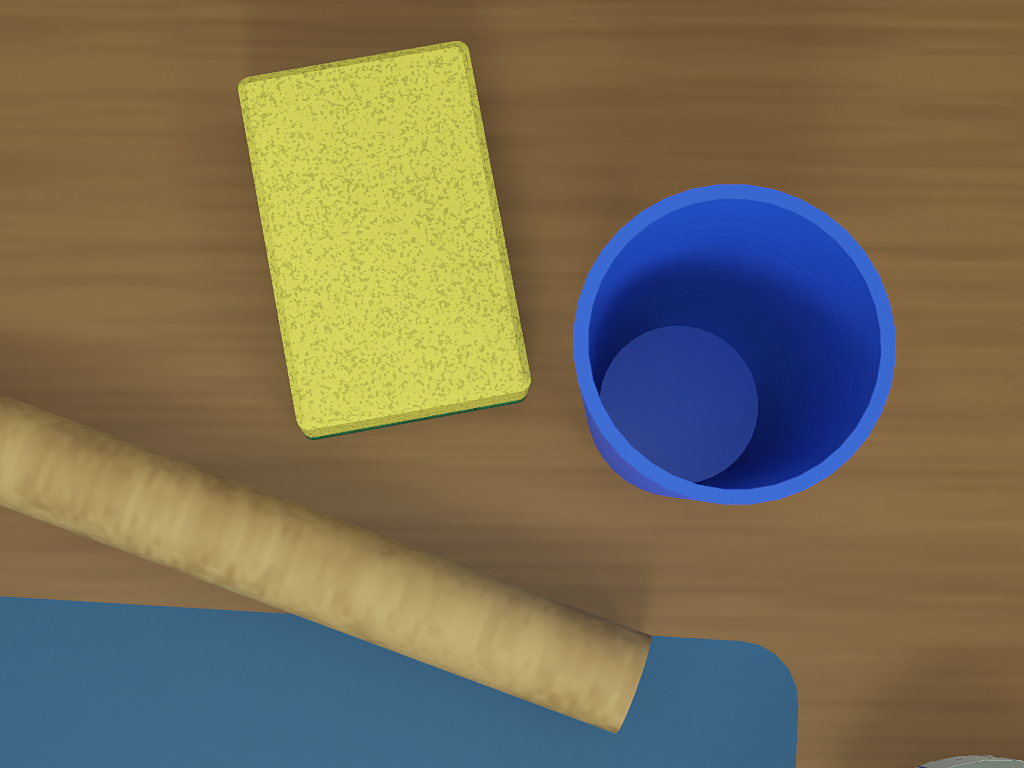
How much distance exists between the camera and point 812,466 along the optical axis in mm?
456

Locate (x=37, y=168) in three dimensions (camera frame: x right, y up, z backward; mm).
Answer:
(-119, 54, -569)

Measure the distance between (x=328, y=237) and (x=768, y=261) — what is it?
0.363 ft

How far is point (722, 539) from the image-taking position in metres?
0.563

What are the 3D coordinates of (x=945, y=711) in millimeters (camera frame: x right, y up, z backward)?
(107, -81, -560)

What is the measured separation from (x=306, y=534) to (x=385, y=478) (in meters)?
0.034

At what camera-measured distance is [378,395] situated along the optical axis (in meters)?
0.537

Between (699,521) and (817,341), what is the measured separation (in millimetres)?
78

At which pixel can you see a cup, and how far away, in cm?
(732, 346), 56.4 cm

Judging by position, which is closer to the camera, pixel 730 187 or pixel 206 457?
pixel 730 187

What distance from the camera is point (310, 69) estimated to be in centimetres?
54.7

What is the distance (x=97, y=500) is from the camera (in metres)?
0.534

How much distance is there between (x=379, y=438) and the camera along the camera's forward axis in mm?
564

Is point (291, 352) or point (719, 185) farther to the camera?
point (291, 352)

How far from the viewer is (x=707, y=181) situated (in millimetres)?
574

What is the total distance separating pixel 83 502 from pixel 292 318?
6.6cm

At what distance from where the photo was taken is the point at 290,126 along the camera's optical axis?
54.4 centimetres

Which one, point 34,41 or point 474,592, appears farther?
point 34,41
